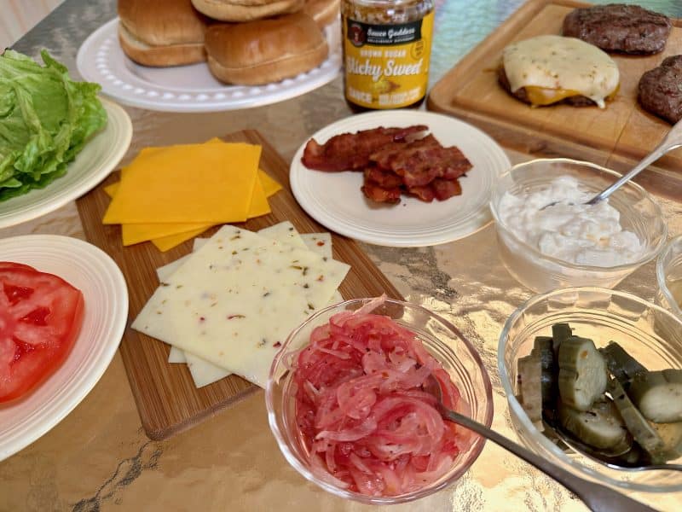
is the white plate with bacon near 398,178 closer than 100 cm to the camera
Yes.

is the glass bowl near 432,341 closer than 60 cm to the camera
Yes.

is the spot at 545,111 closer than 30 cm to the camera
No.

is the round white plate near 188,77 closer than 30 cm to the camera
No.

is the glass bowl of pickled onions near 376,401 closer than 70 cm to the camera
Yes.

